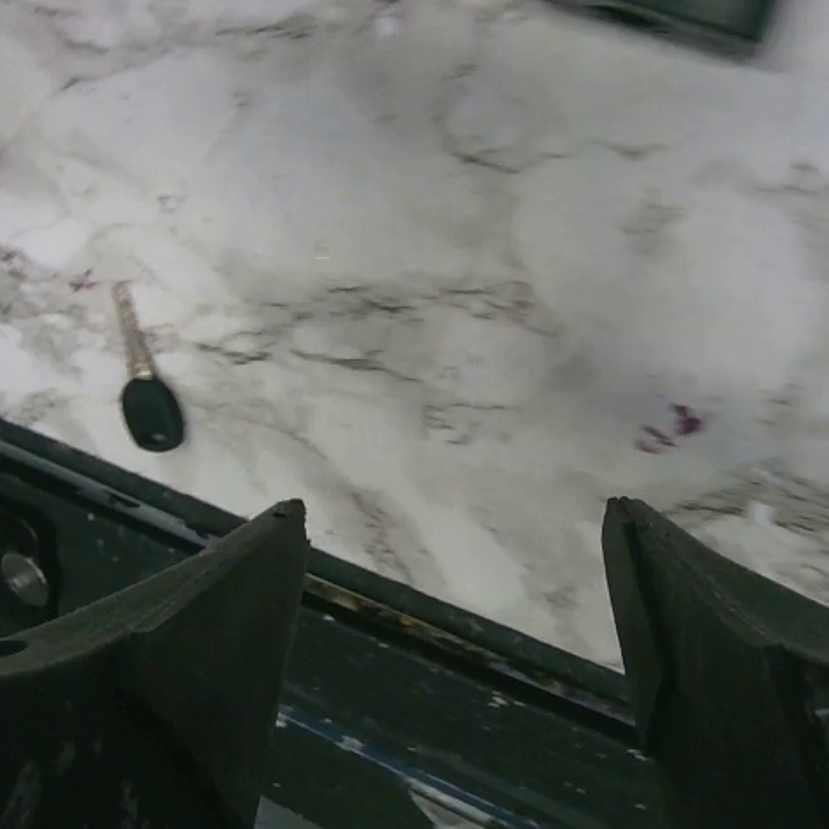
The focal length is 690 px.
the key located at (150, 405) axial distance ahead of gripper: 9 centimeters
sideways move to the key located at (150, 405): 12 centimeters to the left
